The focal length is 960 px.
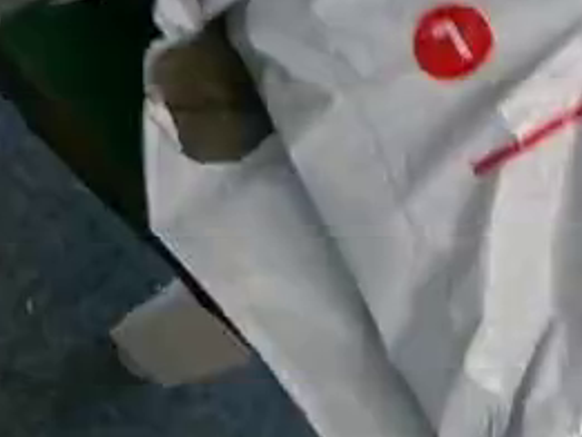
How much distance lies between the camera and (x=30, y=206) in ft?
3.386

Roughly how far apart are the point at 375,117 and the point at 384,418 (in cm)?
7.6

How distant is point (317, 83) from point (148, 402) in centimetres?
81.7

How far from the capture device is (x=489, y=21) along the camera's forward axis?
8.86 inches

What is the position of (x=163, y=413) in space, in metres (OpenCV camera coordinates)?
(-0.120, 0.195, 1.021)

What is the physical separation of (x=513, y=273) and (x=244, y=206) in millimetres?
78

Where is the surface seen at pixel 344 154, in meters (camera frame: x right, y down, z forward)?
(0.014, -0.016, 0.242)

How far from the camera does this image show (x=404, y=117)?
233 millimetres

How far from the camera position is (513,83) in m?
0.223

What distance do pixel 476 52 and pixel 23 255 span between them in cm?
84.8

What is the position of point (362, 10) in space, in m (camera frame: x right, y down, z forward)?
(0.018, -0.051, 0.232)

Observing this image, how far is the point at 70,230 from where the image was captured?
1.040 m

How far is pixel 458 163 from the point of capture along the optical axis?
228 millimetres

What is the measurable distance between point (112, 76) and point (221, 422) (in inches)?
30.57

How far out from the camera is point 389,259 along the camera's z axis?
238mm

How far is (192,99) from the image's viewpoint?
26.7 centimetres

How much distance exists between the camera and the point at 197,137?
0.267m
